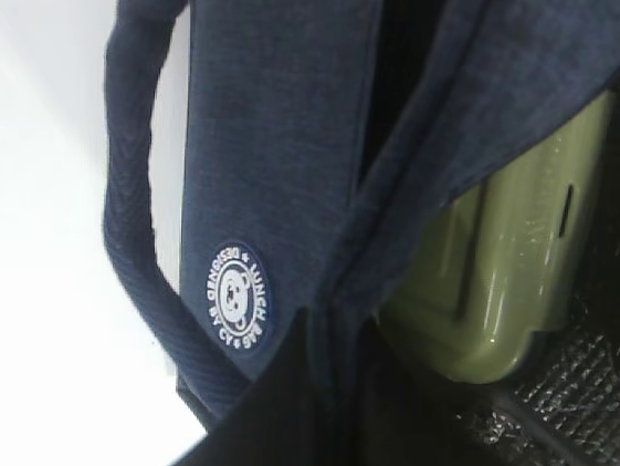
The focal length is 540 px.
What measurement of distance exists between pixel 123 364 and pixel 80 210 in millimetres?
76

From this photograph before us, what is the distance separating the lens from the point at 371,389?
86 mm

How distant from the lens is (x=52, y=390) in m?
0.252

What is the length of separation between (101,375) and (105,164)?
98mm

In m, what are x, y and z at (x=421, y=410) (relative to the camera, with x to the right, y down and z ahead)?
(0.016, 0.026, 0.080)

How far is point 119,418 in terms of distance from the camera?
268 mm

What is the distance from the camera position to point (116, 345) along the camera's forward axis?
10.17 inches

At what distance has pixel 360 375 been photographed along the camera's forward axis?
0.090 metres

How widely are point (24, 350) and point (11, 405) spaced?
0.085 ft

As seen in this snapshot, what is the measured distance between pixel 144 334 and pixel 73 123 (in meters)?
0.101

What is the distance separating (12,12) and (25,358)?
0.143 metres

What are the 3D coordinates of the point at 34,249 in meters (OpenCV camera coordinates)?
(-0.116, 0.007, 0.235)

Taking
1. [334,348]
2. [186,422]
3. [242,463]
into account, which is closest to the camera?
[242,463]

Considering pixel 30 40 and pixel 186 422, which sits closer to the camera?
pixel 30 40

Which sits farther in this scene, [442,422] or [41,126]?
[41,126]

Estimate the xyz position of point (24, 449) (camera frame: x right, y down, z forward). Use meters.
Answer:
(-0.128, 0.097, 0.255)

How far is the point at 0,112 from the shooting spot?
217mm

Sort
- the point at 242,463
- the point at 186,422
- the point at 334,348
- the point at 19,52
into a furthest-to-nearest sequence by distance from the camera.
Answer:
the point at 186,422
the point at 19,52
the point at 334,348
the point at 242,463

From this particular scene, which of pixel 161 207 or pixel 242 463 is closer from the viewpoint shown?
pixel 242 463

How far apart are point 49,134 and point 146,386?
125 mm

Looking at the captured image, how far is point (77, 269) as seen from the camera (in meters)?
0.243

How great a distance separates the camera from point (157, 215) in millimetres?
251

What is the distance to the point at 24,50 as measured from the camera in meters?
0.214
